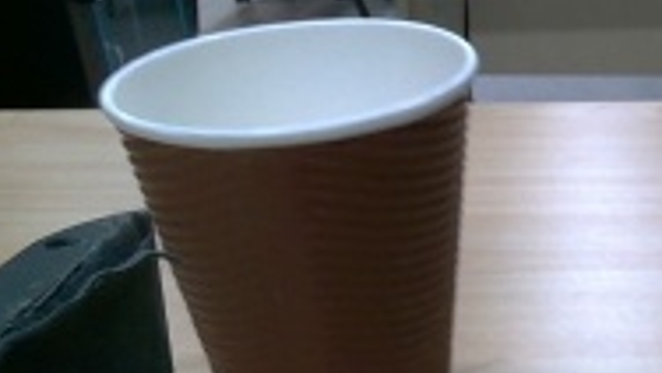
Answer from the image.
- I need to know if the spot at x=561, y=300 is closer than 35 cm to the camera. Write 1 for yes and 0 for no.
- 1
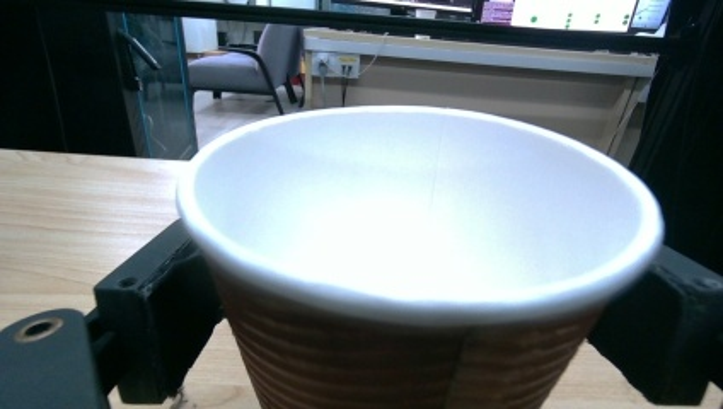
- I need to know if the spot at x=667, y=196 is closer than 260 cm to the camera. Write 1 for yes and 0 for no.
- 1
